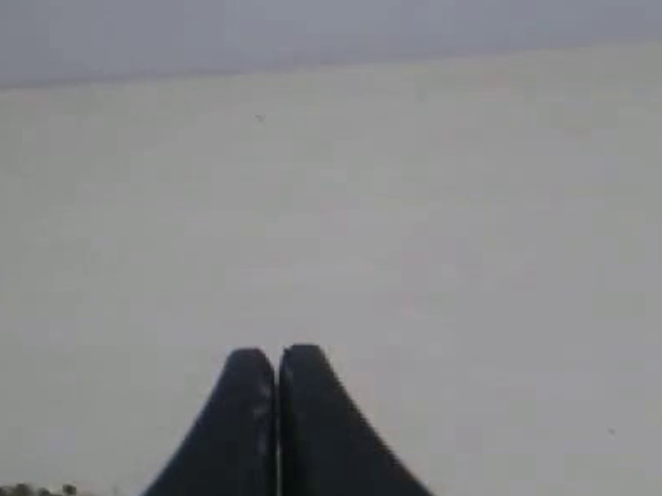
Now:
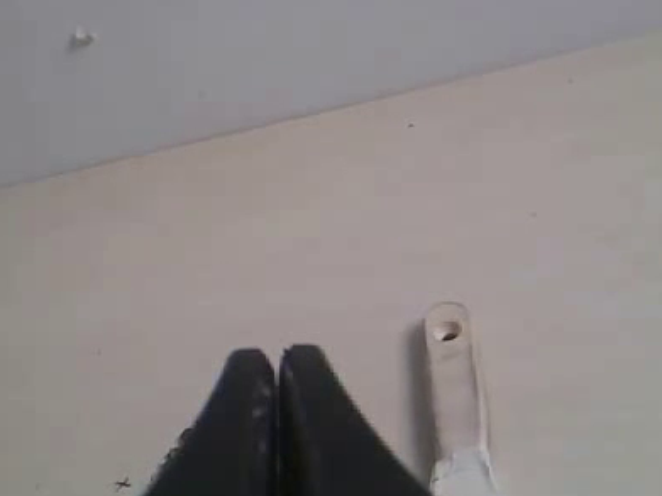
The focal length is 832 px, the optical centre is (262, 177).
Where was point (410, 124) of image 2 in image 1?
[255, 113]
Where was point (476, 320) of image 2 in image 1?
hidden
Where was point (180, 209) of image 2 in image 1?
out of view
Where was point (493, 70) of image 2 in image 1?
[345, 61]
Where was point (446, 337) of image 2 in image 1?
hidden
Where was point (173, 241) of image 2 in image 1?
out of view
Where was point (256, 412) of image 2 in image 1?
on the gripper
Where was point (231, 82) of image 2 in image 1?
[63, 27]
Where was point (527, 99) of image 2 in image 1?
[375, 106]
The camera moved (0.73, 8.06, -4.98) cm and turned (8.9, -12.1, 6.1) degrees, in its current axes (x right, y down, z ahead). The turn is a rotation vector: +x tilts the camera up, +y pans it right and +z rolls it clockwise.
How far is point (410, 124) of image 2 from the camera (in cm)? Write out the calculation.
Match in image 1: (255, 113)
Lens distortion: small
With the camera's turn undone = (255, 113) rotated by (-8.9, 12.1, -6.1) degrees = (433, 234)
Disparity in y = 234 - 124 = 110 px
Pixels from centre = 234 - 177 = 57 px
Depth = (focal length * move down - pixels from centre * move ahead) / disparity = (832 * 8.06 - 57 * (-4.98)) / 110 = (6705.92 - (-283.86)) / 110 = 6989.78 / 110 = 63.5 cm
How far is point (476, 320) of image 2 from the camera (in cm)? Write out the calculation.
Match in image 1: hidden, so can't triangulate
Depth by eye ~ 42.5 cm
